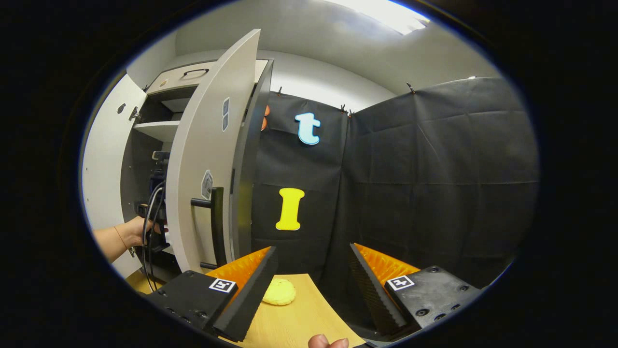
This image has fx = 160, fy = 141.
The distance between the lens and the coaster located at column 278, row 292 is 46.7 centimeters.
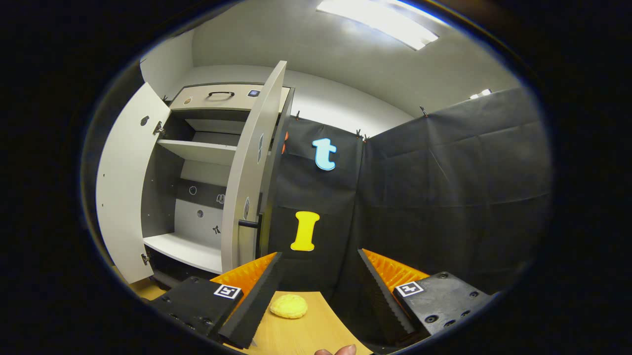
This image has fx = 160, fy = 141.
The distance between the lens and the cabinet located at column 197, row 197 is 63.3 centimeters.
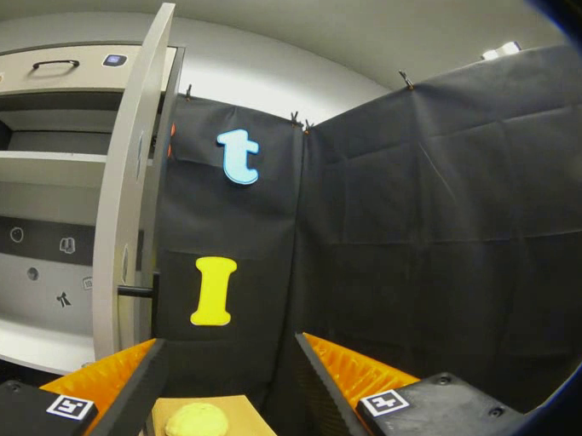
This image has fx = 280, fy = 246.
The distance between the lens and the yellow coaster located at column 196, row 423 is 47.5 centimeters.
